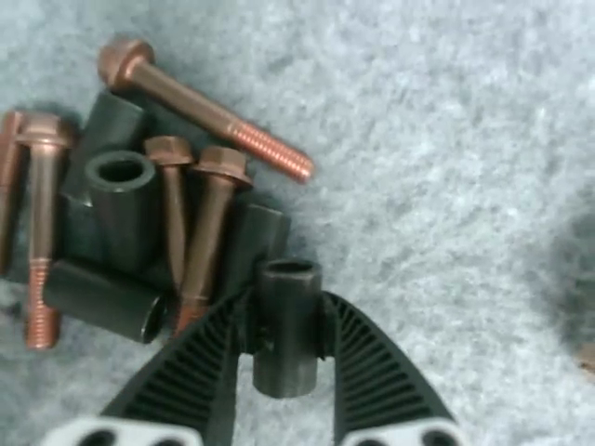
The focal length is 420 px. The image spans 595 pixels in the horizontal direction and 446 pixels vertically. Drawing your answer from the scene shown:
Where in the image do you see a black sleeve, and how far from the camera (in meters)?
(289,321), 0.111 meters

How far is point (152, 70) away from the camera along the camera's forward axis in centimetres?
12.9

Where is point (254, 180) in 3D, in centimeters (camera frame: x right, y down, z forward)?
(-1.8, -1.4, 13.9)

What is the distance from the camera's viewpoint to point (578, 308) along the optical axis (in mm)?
134

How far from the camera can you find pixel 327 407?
13.3 cm

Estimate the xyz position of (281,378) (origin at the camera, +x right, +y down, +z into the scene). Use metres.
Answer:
(-0.008, 0.042, 0.112)

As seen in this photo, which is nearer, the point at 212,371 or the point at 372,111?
the point at 212,371

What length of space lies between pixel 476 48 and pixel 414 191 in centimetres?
5.3

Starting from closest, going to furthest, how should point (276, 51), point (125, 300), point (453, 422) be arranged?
point (453, 422), point (125, 300), point (276, 51)

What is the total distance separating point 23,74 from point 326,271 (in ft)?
0.41

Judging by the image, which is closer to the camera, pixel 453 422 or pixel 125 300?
pixel 453 422

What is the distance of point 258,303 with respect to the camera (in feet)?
0.37

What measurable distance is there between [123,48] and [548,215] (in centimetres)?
14.2

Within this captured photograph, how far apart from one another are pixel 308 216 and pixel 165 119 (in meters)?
0.06

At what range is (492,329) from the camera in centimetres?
13.4

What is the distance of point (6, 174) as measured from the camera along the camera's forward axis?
13.1 centimetres

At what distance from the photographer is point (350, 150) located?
0.14 metres

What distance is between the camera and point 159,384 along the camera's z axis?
8.4 centimetres
